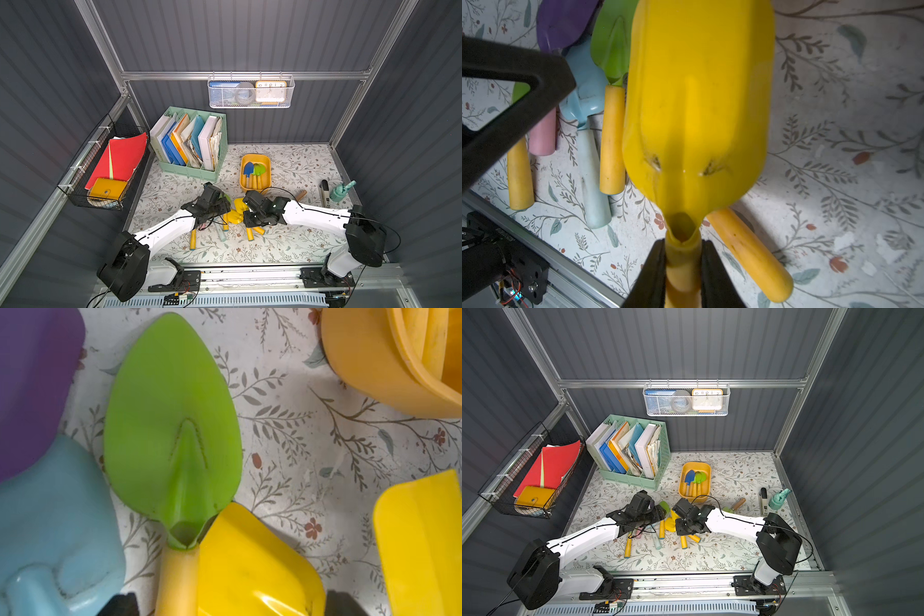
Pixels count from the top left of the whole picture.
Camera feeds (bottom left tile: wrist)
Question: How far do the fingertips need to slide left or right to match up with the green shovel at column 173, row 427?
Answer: 1.0 in left

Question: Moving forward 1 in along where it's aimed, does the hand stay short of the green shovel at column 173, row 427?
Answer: yes

